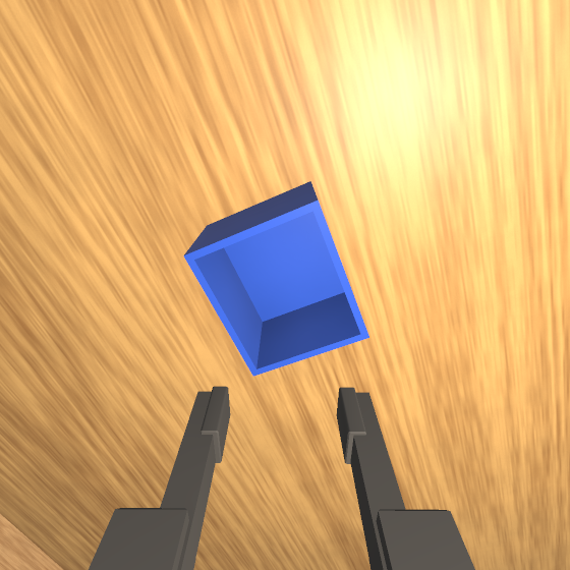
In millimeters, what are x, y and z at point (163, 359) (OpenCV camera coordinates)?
(-117, 72, 335)

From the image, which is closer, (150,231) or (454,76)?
(454,76)

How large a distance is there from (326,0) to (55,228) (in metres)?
0.256

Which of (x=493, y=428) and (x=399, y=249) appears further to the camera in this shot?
(x=493, y=428)

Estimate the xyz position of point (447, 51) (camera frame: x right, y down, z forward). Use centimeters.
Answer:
(10.6, -15.3, 22.7)

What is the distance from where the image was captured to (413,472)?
403mm

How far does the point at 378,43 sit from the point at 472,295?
0.211 meters

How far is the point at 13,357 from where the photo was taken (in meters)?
0.336

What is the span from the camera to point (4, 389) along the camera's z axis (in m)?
0.353

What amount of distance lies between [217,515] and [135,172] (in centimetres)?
41.8

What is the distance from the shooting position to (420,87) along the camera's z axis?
0.235 metres

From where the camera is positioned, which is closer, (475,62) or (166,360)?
(475,62)

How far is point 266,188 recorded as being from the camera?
0.870 feet

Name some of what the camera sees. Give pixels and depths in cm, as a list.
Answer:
- bin (278, 281): 29.5 cm

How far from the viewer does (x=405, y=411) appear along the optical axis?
14.25 inches

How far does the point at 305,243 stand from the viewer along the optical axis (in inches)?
11.05

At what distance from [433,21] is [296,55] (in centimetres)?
8.8

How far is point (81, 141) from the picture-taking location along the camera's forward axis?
0.252 meters
